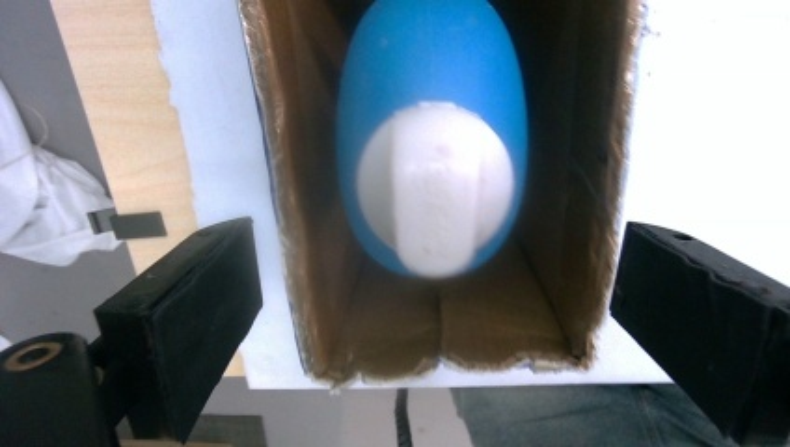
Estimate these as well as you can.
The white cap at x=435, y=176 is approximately 0.032 m in width.
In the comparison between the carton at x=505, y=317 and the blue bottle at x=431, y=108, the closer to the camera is the blue bottle.
